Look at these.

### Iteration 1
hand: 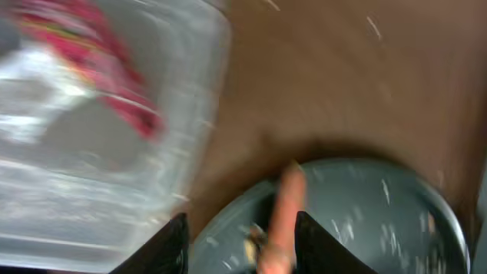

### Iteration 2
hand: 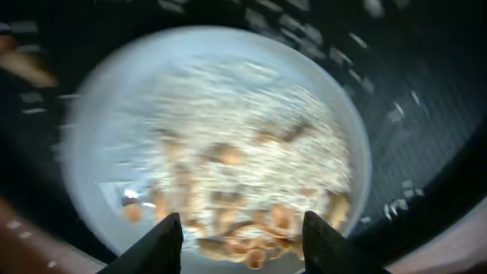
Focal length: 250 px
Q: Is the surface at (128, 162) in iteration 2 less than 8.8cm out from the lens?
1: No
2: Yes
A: 1

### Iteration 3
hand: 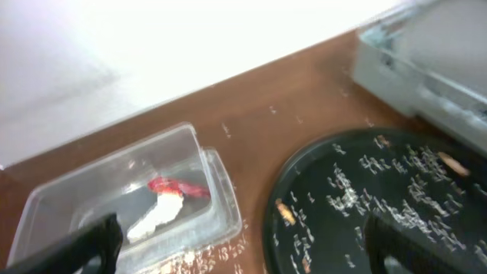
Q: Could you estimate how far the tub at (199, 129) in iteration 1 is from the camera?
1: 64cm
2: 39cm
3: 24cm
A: 3
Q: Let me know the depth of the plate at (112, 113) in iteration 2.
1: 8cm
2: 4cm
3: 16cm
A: 3
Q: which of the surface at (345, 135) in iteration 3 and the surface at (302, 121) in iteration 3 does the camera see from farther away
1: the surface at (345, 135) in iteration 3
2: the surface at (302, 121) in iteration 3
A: 2
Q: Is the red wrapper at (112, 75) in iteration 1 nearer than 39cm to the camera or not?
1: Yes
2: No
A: 1
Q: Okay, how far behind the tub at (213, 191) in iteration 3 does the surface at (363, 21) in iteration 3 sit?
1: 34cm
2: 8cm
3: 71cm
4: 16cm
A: 1
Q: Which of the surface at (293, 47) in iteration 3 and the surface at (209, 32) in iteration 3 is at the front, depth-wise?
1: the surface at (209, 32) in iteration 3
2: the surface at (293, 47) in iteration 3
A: 1
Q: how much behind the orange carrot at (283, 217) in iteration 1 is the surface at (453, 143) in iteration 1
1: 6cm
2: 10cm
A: 1
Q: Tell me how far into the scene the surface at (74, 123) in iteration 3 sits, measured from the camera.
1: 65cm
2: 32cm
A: 1
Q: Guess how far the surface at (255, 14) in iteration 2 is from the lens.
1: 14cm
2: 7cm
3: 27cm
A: 1
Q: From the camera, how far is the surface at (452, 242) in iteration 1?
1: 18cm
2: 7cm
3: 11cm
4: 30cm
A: 4
